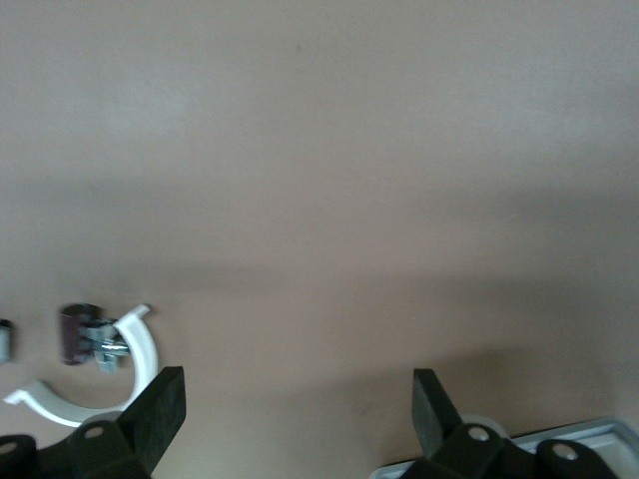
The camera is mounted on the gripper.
Operator: how much further forward from the jaw tips to the C-shaped white clip at (36, 394)
Robot: 26.1 cm
Operator: Determine the left-right offset of the C-shaped white clip at (36, 394) from the fingertips.
Robot: left by 31.6 cm
